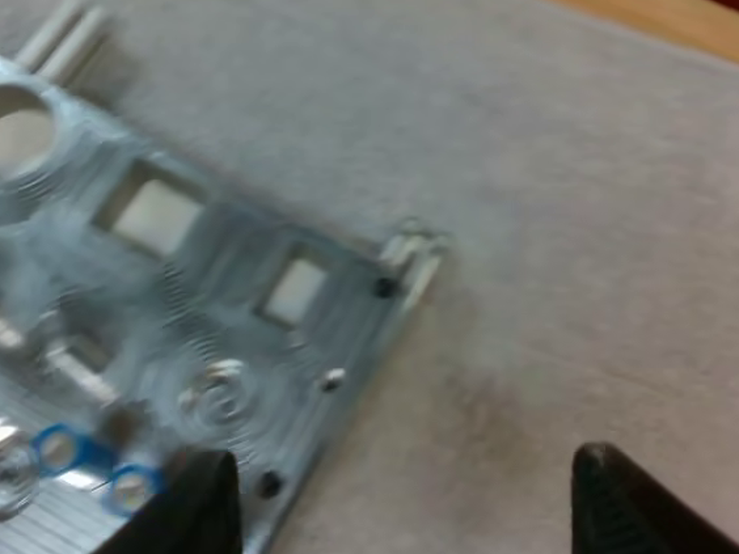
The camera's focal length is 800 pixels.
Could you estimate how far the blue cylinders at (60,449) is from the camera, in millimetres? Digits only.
284
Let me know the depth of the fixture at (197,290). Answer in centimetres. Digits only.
34.3
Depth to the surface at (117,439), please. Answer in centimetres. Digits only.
32.4
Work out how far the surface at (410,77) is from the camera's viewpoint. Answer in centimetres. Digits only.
44.3
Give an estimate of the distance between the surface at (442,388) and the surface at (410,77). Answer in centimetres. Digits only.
17.3
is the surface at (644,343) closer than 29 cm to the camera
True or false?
False
